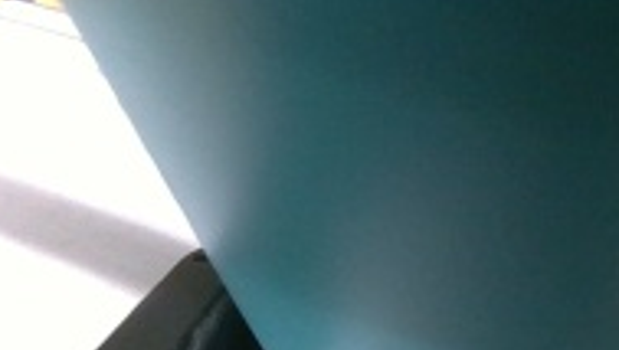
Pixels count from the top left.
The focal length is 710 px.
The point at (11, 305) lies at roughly 16.0 centimetres from the camera.
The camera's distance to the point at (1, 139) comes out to 20.2 centimetres.
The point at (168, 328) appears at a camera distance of 7.6 centimetres.
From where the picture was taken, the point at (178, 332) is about 7.5 centimetres away.
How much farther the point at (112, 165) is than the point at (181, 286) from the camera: 10.2 centimetres.
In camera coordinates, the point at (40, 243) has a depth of 17.1 centimetres.
